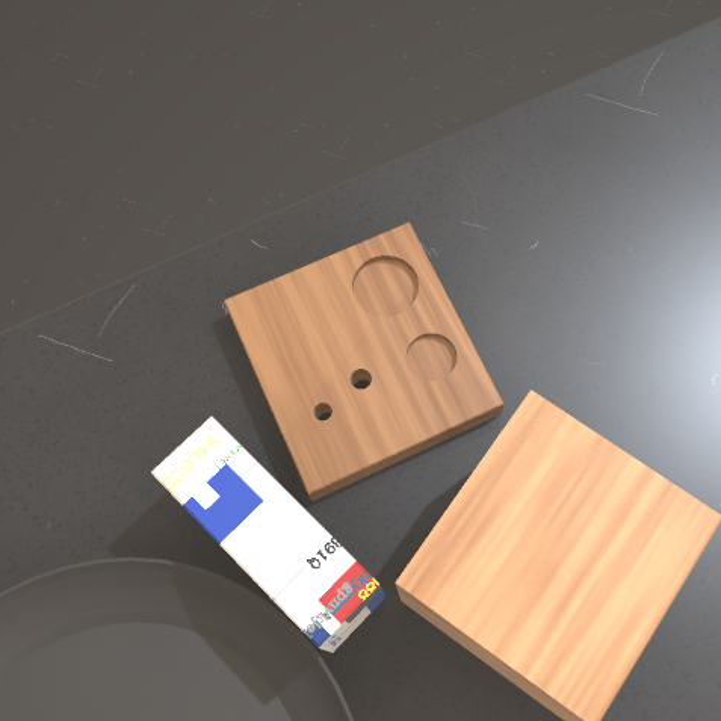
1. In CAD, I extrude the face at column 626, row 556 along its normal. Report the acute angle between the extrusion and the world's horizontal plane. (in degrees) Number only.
90
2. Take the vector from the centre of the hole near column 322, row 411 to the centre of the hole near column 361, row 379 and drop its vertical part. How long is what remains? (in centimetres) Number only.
1.9
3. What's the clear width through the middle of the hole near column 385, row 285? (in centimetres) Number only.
2.6
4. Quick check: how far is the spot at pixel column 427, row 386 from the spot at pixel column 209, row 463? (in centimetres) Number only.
8.7
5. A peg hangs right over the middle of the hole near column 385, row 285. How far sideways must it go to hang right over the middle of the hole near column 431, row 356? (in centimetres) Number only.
3.4
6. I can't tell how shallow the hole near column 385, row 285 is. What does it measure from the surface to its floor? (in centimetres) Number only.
0.4
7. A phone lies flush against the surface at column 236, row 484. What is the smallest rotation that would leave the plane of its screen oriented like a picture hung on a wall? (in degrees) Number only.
90
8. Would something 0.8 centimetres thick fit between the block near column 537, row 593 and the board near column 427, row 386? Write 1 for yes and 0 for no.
1
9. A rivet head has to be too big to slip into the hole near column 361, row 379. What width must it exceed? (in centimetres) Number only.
0.8
